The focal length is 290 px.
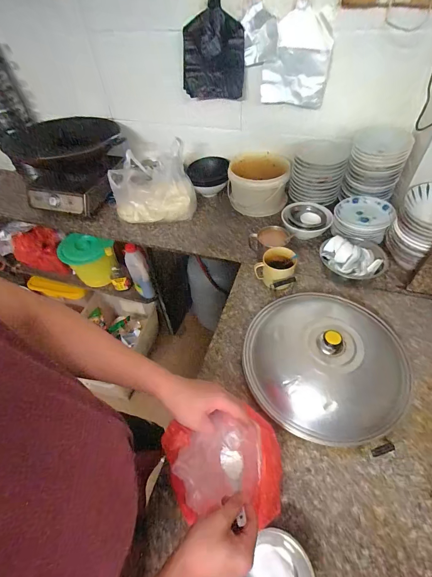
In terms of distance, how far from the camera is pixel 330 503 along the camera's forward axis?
0.547 meters

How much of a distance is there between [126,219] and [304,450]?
1.001m

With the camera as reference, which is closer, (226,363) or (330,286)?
(226,363)

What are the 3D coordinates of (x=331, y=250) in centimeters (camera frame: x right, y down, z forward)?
(35.7, -11.9, 88.8)

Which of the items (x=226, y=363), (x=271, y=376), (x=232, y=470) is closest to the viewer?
(x=232, y=470)

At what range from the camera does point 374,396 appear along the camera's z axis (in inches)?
23.78

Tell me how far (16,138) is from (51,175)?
0.203m

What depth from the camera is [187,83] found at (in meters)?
1.062

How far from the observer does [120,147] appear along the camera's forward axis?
1227 millimetres

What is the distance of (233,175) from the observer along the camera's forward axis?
3.624 feet

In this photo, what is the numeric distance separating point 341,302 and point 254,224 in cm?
48.8

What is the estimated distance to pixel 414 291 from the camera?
858 mm

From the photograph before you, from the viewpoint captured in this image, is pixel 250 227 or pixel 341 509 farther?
pixel 250 227

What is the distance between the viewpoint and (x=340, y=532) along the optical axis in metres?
0.521

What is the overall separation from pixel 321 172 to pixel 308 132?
242mm

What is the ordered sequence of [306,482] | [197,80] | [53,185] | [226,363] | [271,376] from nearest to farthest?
[306,482] → [271,376] → [226,363] → [197,80] → [53,185]

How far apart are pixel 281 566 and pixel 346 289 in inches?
26.25

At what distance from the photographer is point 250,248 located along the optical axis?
97.4 cm

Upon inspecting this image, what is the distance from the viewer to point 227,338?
0.797 meters

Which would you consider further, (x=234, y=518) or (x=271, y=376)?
(x=271, y=376)

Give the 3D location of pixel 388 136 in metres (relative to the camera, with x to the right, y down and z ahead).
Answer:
(0.651, -0.570, 1.080)

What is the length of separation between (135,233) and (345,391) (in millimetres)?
905

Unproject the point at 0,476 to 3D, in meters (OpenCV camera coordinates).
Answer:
(-0.290, 0.253, 0.387)
